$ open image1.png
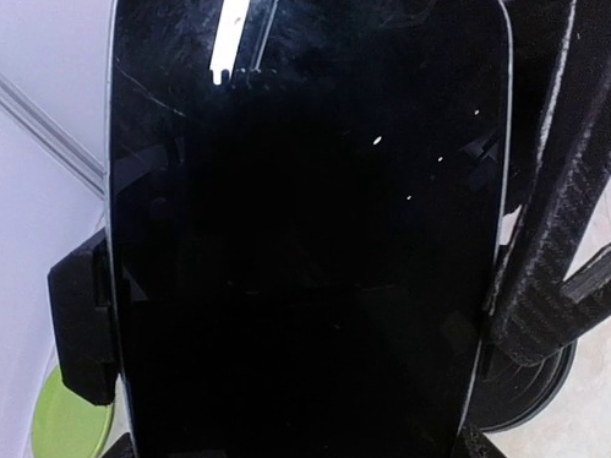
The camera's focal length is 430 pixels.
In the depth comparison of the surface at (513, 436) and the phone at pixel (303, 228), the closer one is the phone at pixel (303, 228).
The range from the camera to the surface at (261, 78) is 7 centimetres.
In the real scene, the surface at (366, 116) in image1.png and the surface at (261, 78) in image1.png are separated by 2 centimetres, point to point.
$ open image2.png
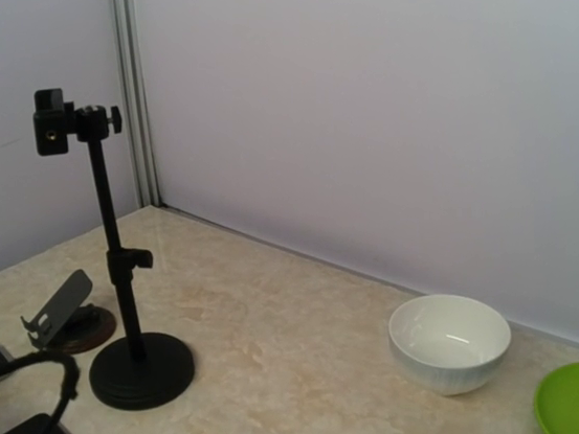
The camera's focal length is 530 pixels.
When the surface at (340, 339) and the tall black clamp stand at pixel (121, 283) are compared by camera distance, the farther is the surface at (340, 339).
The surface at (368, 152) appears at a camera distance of 68 centimetres.
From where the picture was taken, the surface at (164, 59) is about 87 centimetres away.
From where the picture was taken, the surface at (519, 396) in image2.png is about 49 centimetres away.
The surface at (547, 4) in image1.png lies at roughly 8 centimetres from the camera.
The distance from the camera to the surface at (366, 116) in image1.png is 7 centimetres.
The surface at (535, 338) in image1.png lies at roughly 7 centimetres from the camera.
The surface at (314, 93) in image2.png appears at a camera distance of 70 centimetres.
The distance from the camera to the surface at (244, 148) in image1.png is 7 centimetres.
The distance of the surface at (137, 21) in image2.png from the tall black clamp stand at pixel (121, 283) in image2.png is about 57 centimetres.
